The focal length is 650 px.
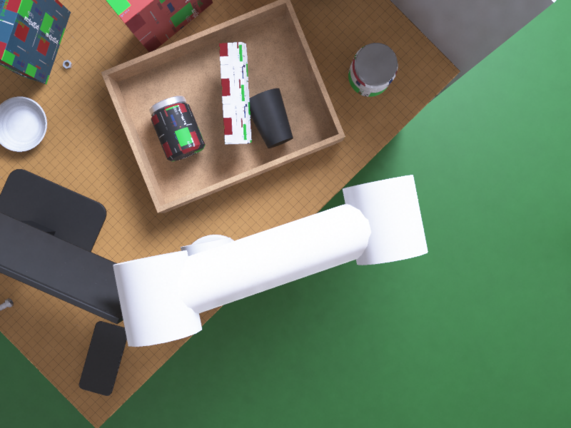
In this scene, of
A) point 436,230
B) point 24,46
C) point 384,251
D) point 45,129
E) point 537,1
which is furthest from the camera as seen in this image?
point 436,230

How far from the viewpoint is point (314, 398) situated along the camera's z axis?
2.148m

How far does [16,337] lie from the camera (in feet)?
4.441

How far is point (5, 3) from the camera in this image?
3.750 ft

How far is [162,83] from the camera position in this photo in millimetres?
1351

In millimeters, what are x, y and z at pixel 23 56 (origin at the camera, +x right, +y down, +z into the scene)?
(-492, -295, 1215)

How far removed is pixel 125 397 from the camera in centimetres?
135.2

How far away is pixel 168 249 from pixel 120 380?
0.292m

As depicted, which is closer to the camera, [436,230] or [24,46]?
[24,46]

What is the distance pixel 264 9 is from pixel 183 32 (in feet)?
0.619

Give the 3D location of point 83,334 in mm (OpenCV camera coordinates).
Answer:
(-423, 253, 1353)

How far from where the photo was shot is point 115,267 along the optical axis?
0.836 meters

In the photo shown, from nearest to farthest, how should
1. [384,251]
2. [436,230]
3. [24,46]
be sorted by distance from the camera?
1. [384,251]
2. [24,46]
3. [436,230]

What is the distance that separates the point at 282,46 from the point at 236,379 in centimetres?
121.4

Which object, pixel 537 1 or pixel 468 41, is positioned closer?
pixel 537 1

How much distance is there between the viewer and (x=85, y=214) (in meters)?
1.344

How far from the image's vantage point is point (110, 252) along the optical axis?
1.353 meters

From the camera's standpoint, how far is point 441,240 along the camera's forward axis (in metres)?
2.149

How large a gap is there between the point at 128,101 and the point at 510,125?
134.0 cm

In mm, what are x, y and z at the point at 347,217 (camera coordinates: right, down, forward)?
(82, 4, 859)

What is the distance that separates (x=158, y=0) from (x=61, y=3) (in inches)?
12.58

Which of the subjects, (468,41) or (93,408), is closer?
(468,41)

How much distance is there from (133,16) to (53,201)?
1.434 feet
